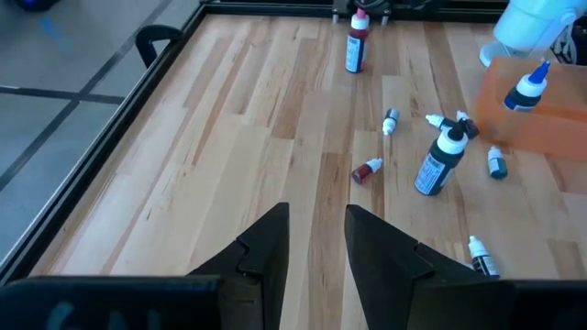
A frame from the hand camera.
After rotating the image a quarter turn to the right, would the pink bottle at <359, 22> sit below or above the blue-capped bottle at <525, 95>? Above.
If a plate must go to the left of both the blue-capped bottle at <525, 95> and the pink bottle at <359, 22> in the image, which one must it go beside, the blue-capped bottle at <525, 95> or the pink bottle at <359, 22>? The pink bottle.
